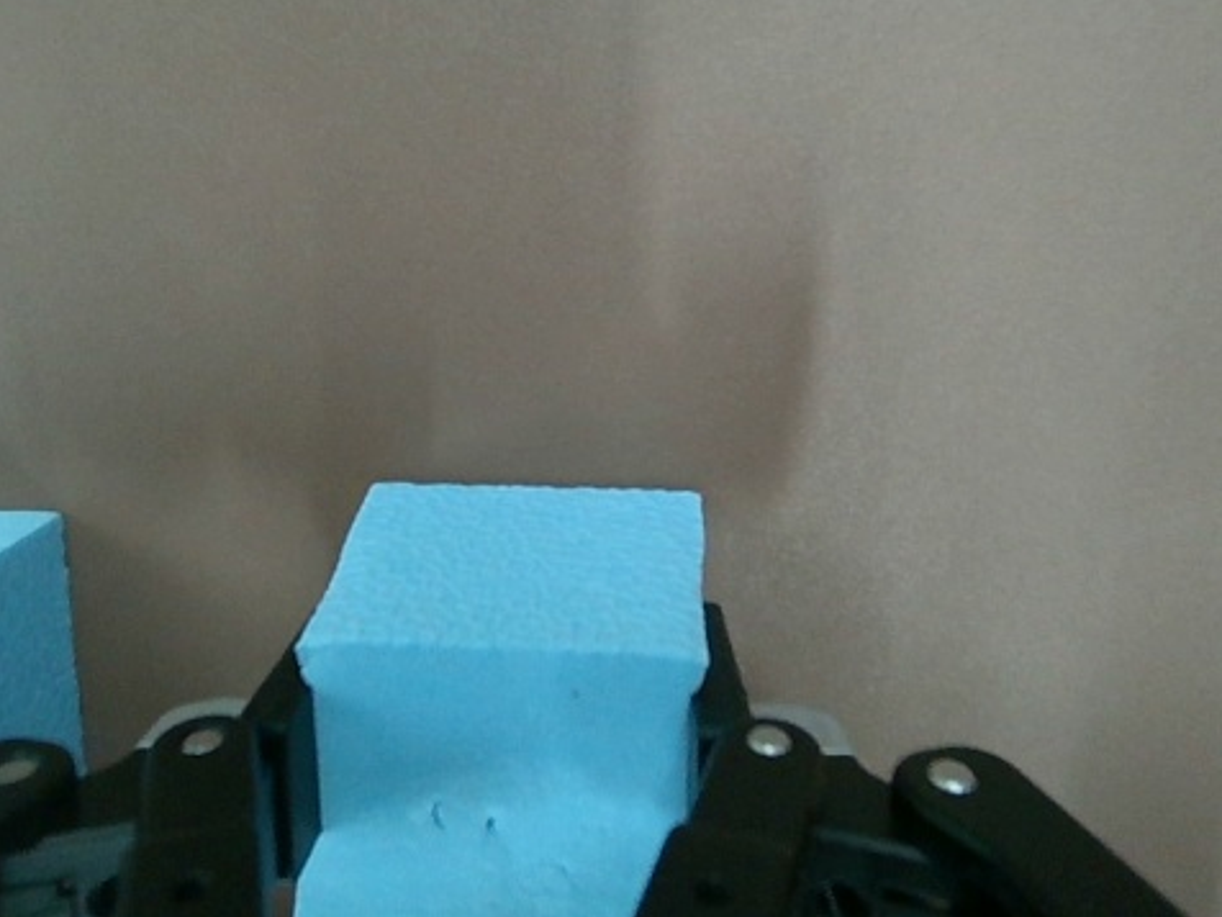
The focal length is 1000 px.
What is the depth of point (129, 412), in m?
0.187
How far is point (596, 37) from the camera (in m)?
0.174
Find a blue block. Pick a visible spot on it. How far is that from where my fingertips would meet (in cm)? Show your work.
Where the fingertips would meet: at (515, 690), depth ≈ 16.4 cm
Blue block: at (504, 643), depth ≈ 12.4 cm
Ahead = object depth − fingertip depth = 12.4 − 16.4 = -4.0 cm
Right of the fingertips ≈ 0.1 cm
Down from the fingertips ≈ -2.1 cm
Distance = √(ahead² + right² + down²) = √((-4.0)² + 0.1² + (-2.1)²) = 4.5 cm
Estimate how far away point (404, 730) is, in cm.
12.5
